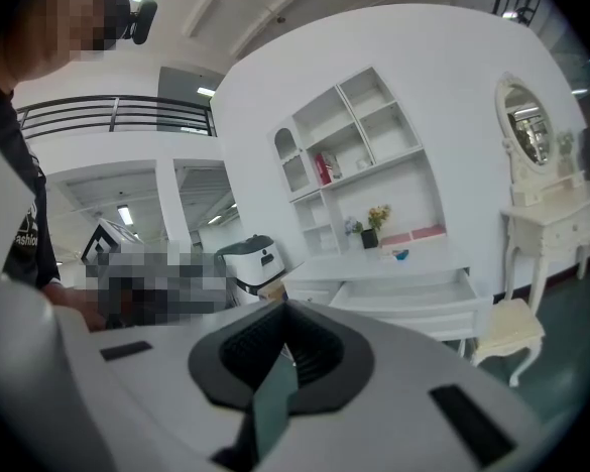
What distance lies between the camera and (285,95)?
1167 mm

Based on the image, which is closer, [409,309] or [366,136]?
[409,309]

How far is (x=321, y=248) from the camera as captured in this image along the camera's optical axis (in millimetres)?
1410

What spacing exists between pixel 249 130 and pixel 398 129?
5.249ft

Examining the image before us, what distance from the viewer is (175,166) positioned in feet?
5.498

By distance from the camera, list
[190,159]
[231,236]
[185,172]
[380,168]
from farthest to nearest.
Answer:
1. [231,236]
2. [185,172]
3. [190,159]
4. [380,168]

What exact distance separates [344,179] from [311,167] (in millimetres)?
260

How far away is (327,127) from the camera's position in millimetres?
1102

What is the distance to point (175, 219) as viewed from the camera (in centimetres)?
146.3

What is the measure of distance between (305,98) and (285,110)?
0.236 meters

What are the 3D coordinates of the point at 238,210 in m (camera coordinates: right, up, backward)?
(-0.831, 0.375, -2.122)

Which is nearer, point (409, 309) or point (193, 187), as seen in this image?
point (409, 309)

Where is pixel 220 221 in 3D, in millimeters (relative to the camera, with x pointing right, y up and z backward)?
(-2805, 535, -5317)

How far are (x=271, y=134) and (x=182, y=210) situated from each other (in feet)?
4.394

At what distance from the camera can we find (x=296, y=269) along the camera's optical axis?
1.116 m

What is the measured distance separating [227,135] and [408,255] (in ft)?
8.294

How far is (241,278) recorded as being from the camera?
1272 mm

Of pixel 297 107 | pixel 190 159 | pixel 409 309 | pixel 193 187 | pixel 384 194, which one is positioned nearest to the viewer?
pixel 409 309

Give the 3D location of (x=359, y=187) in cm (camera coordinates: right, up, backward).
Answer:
(51.4, 38.3, -111.6)

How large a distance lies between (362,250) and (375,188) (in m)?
0.485

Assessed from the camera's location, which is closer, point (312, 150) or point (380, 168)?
point (380, 168)

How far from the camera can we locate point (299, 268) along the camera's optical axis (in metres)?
1.107

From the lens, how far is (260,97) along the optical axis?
1.333 m
